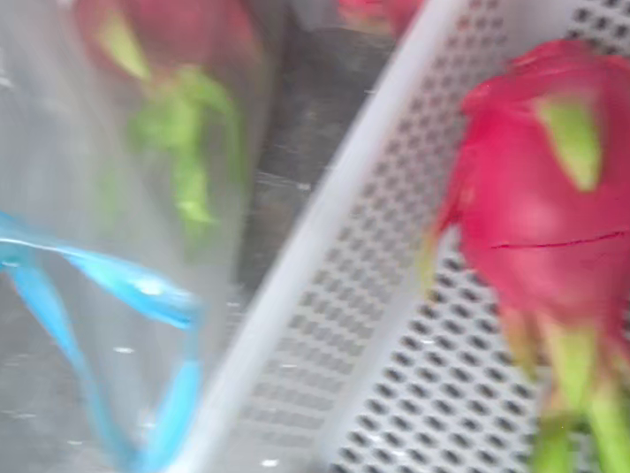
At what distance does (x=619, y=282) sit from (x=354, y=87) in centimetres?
20.3

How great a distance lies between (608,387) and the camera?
0.24 meters

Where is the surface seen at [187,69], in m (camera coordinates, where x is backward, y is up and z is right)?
(-0.303, 0.076, -0.061)

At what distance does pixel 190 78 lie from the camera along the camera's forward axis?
0.30 metres

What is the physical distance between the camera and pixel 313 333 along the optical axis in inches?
10.60

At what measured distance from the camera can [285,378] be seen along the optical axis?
0.27 metres

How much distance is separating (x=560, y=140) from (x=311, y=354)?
0.14 metres

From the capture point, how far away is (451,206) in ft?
0.90

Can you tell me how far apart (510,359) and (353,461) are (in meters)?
0.10

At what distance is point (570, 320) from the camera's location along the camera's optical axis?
0.754ft

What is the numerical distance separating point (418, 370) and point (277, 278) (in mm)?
118

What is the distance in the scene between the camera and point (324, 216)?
250mm

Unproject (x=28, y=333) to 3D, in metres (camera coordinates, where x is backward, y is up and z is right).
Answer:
(-0.392, -0.059, -0.179)

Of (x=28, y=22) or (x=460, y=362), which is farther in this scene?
(x=460, y=362)

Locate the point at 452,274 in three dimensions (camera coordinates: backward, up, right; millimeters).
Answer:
(-331, -21, 79)

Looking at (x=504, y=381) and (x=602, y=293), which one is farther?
(x=504, y=381)

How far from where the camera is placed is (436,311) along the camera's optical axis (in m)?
0.33

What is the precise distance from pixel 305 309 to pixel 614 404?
138mm

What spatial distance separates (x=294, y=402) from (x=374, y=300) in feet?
0.21

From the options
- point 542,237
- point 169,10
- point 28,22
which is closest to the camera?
point 542,237

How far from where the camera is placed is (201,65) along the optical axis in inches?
12.29

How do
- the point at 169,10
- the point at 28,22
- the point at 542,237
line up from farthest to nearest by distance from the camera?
1. the point at 169,10
2. the point at 28,22
3. the point at 542,237
